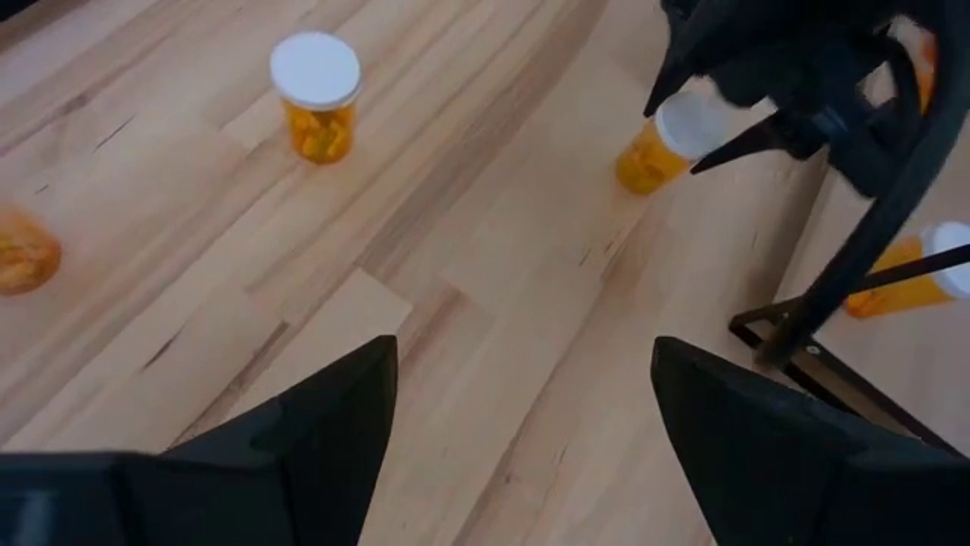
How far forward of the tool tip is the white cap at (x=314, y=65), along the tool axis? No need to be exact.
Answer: About 18 cm.
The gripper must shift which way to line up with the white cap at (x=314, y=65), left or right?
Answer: Left.
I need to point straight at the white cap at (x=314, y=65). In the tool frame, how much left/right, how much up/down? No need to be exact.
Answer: Left by 10 cm and up by 7 cm.
